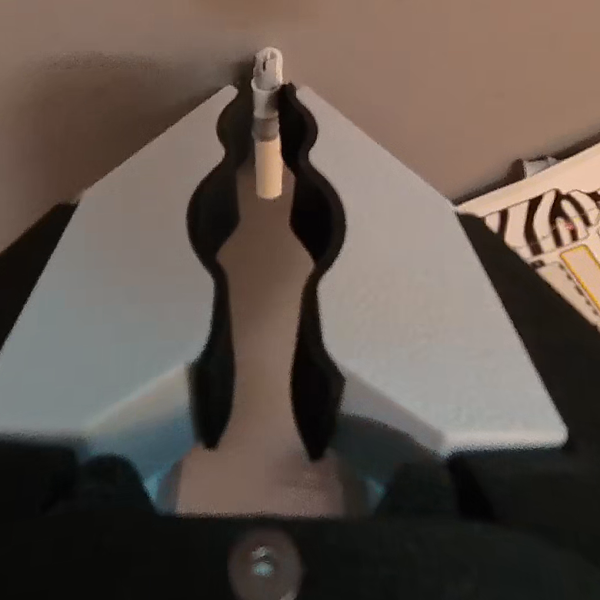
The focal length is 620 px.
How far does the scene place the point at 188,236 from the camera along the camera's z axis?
0.290 feet

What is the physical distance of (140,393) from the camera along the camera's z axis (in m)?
0.071

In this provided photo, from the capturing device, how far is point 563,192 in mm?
178

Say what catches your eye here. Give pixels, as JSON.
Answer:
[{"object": "small white pin", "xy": [267, 146]}]

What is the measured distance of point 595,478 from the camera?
0.068m

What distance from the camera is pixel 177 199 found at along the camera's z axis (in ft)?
0.307

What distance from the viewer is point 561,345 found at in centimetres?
7.9

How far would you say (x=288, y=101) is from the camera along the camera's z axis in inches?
4.71
